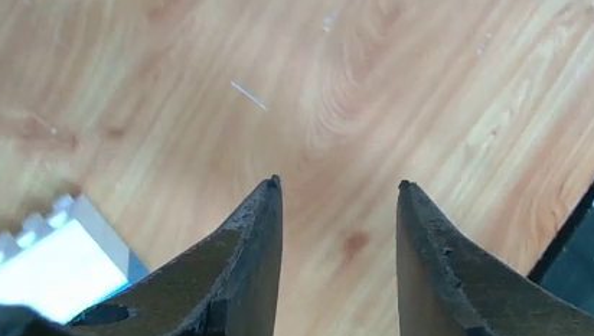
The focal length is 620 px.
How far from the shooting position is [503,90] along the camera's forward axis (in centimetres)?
34.1

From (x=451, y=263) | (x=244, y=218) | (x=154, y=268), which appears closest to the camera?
(x=451, y=263)

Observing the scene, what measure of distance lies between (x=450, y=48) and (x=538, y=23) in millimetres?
54

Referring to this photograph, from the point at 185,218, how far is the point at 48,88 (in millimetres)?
91

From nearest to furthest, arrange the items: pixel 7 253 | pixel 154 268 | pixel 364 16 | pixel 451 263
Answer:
pixel 451 263 < pixel 7 253 < pixel 364 16 < pixel 154 268

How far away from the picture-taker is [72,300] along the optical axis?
0.965 ft

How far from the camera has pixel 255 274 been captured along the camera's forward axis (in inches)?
3.70

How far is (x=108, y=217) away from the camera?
31.8 cm

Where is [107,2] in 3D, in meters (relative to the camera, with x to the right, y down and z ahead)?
(-0.085, -0.075, 0.283)

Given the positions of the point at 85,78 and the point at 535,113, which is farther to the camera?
the point at 535,113

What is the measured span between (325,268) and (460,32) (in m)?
0.150

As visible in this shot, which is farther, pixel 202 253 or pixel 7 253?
pixel 7 253

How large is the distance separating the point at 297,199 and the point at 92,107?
11.3cm

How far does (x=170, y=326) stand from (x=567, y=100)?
1.096ft

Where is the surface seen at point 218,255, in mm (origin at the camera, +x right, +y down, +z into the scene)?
(-12, 13, 98)

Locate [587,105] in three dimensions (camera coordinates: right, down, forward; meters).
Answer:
(0.173, -0.037, 0.356)

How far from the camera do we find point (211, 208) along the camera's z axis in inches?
12.91

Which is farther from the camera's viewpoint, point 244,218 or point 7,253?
point 7,253

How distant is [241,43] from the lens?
0.990 feet

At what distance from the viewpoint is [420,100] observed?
0.332 meters

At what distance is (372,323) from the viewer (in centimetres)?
37.5

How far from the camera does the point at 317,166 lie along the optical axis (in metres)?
0.333

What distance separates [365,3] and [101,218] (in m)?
0.167
